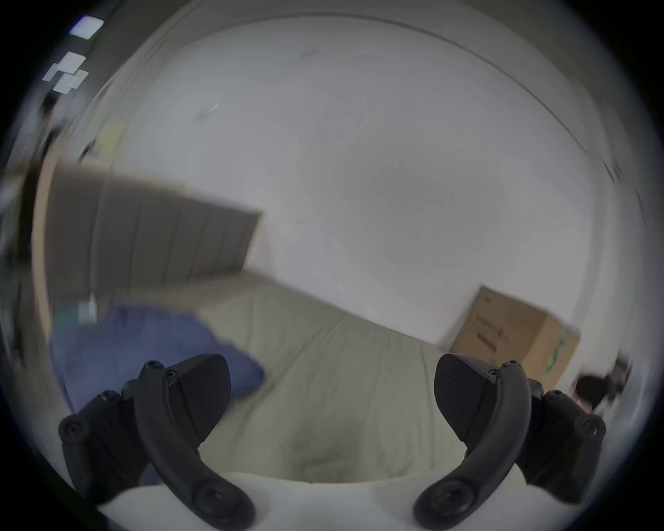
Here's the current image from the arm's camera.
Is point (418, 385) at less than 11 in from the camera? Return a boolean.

False

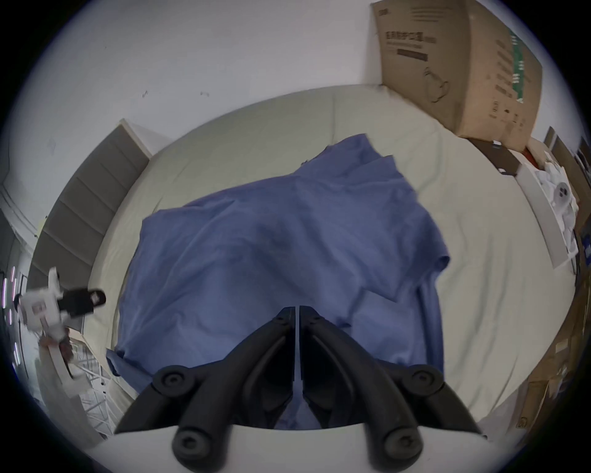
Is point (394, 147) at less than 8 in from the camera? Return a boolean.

False

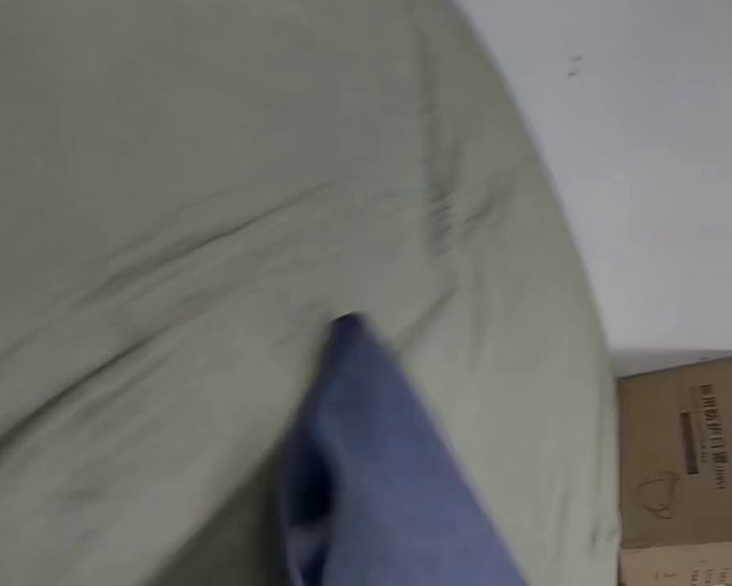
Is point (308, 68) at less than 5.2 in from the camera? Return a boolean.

False

